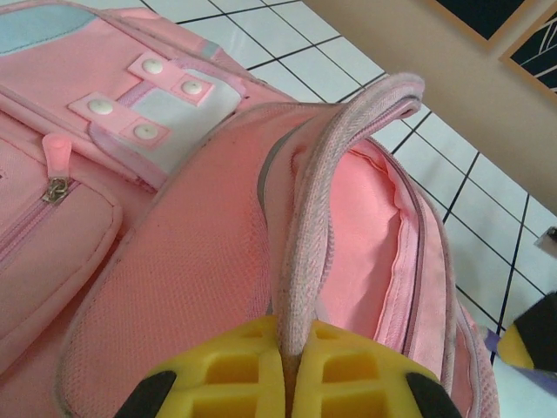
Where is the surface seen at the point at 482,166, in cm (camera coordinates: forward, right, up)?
(53.1, 32.0, 6.9)

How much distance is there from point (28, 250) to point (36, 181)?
4.2 cm

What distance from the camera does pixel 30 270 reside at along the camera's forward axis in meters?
0.171

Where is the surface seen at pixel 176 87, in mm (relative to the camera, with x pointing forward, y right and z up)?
(264, -77, 95)

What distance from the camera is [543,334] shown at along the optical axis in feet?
0.831

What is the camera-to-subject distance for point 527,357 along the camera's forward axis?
258mm

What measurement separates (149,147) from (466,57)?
1.789 ft

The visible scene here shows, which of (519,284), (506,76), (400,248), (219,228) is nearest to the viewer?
(219,228)

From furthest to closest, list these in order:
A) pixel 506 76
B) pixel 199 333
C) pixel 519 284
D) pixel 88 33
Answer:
pixel 506 76 → pixel 519 284 → pixel 88 33 → pixel 199 333

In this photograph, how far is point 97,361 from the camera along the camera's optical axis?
0.460 ft

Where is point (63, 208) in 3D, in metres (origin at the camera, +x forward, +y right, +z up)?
(0.192, -0.120, 0.001)

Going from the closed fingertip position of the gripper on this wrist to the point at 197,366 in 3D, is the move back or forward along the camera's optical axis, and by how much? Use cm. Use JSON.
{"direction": "back", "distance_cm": 2.7}

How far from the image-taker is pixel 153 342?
0.144 meters

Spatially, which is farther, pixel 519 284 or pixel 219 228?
pixel 519 284

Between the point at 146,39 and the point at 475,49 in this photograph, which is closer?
the point at 146,39

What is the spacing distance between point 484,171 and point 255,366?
1.855ft

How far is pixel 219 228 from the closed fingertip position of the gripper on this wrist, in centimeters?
8.6

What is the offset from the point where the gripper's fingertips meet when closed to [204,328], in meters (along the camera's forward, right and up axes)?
(0.050, -0.032, -0.015)

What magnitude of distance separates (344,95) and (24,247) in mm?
421

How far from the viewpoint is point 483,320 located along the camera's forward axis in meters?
0.347

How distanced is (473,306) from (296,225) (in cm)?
34.9

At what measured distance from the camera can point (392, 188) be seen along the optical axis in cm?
25.0

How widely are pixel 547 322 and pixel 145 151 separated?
1.026ft

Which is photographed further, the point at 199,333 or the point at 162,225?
the point at 162,225

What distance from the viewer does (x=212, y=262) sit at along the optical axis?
0.160m

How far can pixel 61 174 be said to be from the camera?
0.200 meters

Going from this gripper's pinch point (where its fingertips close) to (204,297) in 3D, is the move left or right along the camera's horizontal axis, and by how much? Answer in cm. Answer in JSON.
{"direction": "left", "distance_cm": 3.3}
